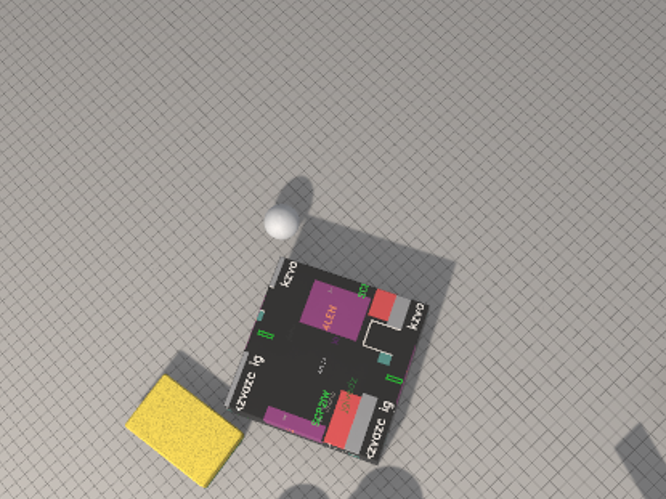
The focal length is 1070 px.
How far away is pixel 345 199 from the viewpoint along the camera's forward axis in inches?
51.30

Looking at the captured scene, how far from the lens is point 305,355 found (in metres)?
1.197

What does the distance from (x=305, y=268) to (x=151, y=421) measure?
24.5 centimetres

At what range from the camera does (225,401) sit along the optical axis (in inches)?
46.69

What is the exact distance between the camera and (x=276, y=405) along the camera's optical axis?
118.2 cm

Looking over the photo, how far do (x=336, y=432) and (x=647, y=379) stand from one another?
357mm

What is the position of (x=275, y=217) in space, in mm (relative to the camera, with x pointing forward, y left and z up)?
(1256, 68, 38)

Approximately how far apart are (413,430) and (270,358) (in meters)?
0.181

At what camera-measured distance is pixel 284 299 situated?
3.994 ft

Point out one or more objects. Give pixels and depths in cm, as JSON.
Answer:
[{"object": "ball", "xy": [281, 222], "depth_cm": 125.5}, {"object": "box", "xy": [328, 360], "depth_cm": 119.4}]

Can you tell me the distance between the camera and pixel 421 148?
4.325 ft

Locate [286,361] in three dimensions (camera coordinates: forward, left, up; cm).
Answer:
(119.6, 5.2, -12.5)

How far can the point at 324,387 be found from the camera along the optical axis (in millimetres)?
1186

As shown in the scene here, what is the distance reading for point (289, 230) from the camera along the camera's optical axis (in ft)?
4.134

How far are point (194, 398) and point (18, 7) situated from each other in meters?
0.595
